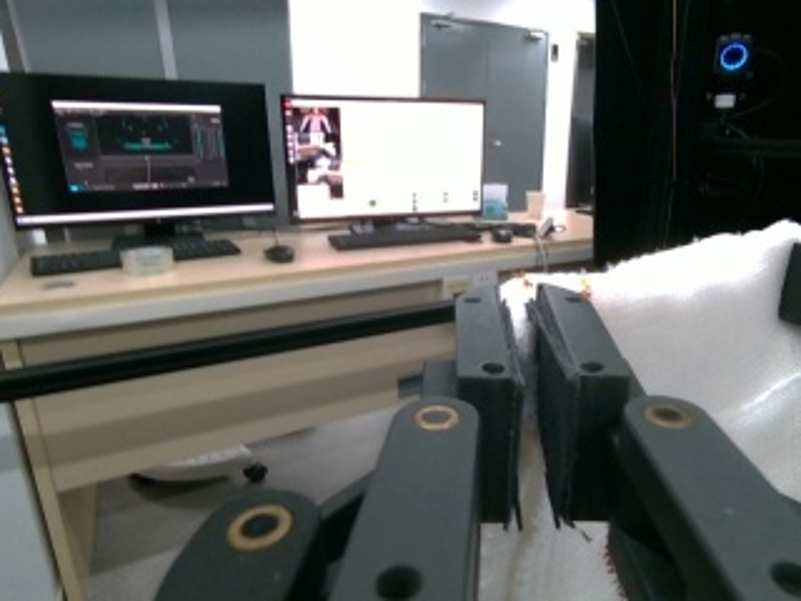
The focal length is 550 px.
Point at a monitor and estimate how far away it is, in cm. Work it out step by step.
Position in the image: (381, 154)
Edges: (286, 160), (481, 160)
Span in pixels = 481 − 286 = 195 px
Physical span ≈ 59.2 cm
Depth = focal length × physical span ÷ span in pixels = 550 × 59.2 ÷ 195 = 167.0 cm
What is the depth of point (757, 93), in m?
1.217
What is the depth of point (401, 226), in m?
1.670
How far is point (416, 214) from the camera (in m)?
1.703
